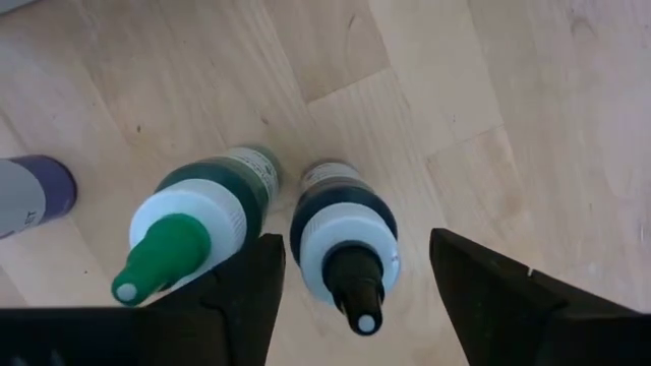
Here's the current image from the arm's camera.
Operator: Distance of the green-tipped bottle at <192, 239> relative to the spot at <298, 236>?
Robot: Roughly 0.032 metres.
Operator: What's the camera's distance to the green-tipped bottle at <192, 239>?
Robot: Roughly 0.073 metres.
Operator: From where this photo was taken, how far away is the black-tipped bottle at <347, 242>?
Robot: Roughly 0.085 metres.
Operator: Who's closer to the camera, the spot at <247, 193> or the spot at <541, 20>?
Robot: The spot at <247, 193>.
